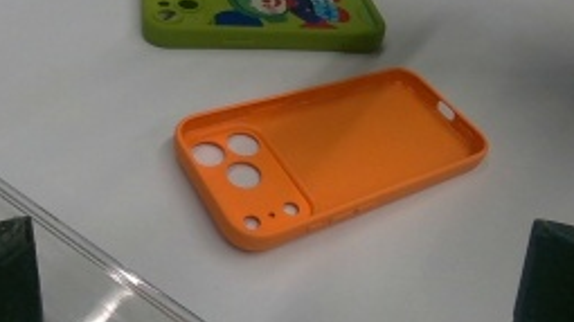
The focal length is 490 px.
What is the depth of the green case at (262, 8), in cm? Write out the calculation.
True size ≈ 15.0 cm
Edges: (142, 5), (376, 12)
Size in pixels = sqrt((376 - 142)^2 + (12 - 5)^2) = 234 px
Depth = focal length * true size / size in pixels = 490 * 15.0 / 234 = 31.4 cm
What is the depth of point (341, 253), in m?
0.213
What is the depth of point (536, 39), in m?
0.348
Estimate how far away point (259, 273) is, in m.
0.202
